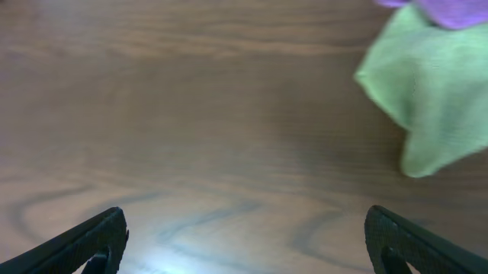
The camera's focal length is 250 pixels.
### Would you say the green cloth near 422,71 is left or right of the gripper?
Right

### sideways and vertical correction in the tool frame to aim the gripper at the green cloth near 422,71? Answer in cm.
Right: 16.1 centimeters, then up: 3.2 centimeters

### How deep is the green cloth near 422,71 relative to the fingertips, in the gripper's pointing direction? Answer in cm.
15.3 centimeters

